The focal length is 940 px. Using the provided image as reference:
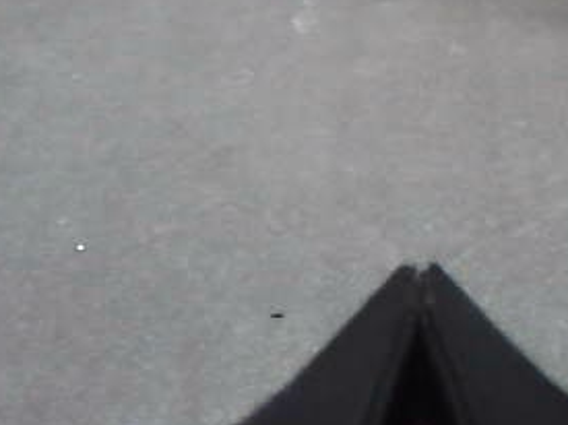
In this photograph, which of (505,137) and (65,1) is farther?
(65,1)

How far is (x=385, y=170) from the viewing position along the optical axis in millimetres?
339

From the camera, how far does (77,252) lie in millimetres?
330

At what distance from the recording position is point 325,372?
0.101 meters

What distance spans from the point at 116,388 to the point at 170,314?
1.14 inches

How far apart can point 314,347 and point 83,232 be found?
0.101 meters

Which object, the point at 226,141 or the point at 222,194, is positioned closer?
the point at 222,194

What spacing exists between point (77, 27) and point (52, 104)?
2.65 inches

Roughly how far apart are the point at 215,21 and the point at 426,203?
0.566 ft

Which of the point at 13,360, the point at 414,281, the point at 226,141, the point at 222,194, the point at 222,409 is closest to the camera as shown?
the point at 414,281

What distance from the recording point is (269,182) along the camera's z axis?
0.344 m

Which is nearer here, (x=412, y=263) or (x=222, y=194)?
(x=412, y=263)

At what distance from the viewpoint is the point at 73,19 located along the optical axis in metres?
0.467

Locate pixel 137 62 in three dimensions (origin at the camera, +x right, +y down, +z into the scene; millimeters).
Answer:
(-65, -67, 425)

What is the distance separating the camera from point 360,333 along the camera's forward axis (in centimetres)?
10.9

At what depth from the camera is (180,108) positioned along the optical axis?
0.391 meters

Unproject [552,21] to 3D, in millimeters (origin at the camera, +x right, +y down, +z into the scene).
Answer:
(120, -85, 404)

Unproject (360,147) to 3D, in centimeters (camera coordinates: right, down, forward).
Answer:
(2.8, -2.4, 35.2)

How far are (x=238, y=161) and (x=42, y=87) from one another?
0.112 m

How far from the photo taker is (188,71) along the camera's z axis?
0.413 meters

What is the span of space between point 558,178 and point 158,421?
0.505ft

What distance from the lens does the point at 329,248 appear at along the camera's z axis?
31.2 centimetres

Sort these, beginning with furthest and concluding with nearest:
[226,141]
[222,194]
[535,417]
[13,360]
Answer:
1. [226,141]
2. [222,194]
3. [13,360]
4. [535,417]
